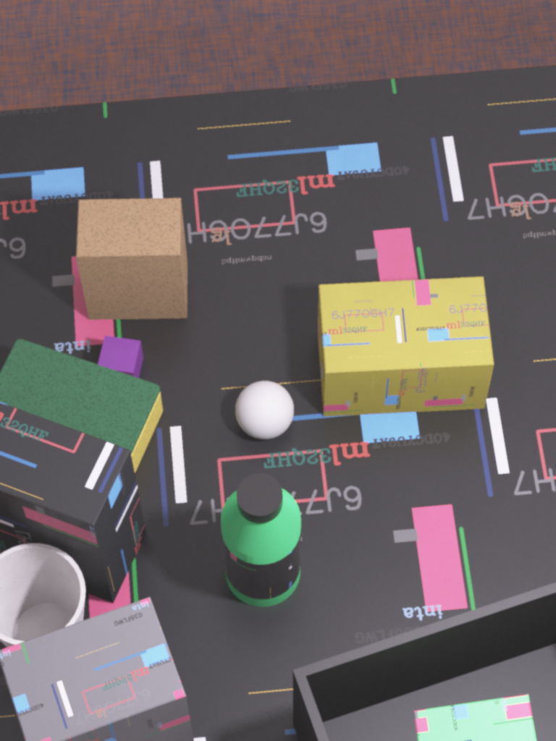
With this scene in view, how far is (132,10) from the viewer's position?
232.5 centimetres

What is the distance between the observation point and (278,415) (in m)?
1.316

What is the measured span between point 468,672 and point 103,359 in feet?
1.150

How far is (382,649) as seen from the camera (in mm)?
1148

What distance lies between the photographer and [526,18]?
7.595 feet

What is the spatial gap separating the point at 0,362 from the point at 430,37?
108.9 centimetres

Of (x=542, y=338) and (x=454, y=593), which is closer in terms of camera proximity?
(x=454, y=593)

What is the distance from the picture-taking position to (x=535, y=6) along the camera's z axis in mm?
2323

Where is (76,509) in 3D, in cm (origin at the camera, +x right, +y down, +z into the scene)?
(-12.9, 8.9, 116.6)

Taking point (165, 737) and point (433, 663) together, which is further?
point (433, 663)

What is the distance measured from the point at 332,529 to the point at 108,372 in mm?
199

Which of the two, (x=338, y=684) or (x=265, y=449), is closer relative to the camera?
(x=338, y=684)

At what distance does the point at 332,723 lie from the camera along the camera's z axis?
1246 mm

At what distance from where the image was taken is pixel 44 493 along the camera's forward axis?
1171mm

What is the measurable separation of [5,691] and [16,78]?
46.56 inches

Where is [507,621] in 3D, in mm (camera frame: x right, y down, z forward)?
(150, 164, 1186)

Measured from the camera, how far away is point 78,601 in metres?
1.238
